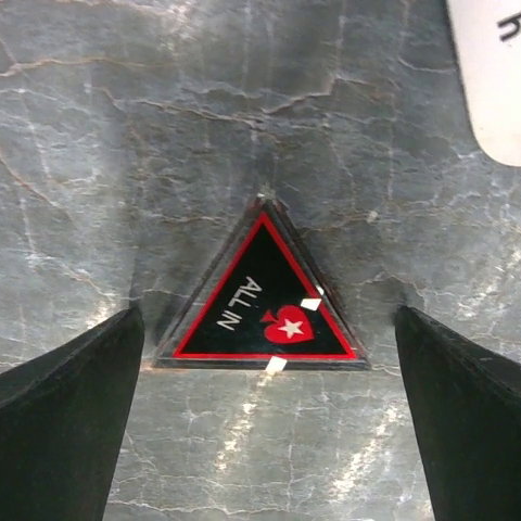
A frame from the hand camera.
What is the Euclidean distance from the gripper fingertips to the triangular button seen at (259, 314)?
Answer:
0.007 m.
